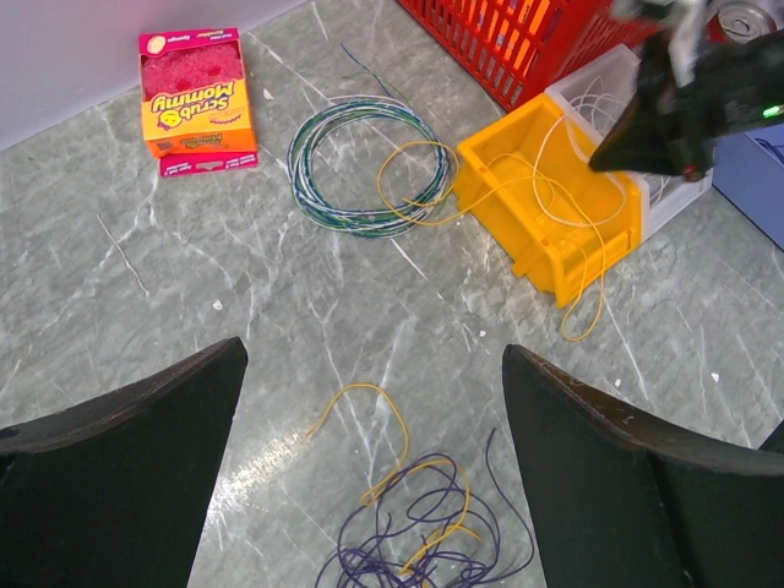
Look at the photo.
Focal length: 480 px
- If this image were split down the middle into two tiles, which tile would lack the part of the basket at (518, 45), left or right?
- left
- If a hand at the photo's centre reaches for the sponge box at (194, 86), does it go left or right?
- left
- If this photo were placed immediately to the left of another photo, would the basket at (518, 45) be closer to the join than to this photo's outer edge?
- yes
